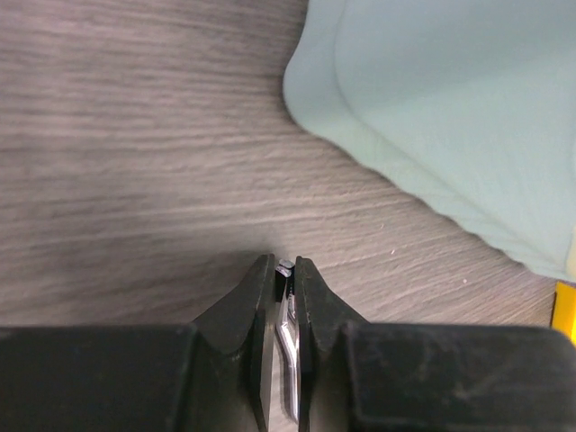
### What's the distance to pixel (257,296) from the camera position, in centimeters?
10.1 cm

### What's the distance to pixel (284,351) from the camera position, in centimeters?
15.4 cm

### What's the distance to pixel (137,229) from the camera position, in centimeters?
12.6 cm

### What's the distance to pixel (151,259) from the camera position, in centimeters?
12.8 cm

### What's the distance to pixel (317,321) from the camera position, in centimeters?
8.2 cm

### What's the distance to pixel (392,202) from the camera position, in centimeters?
19.7 cm

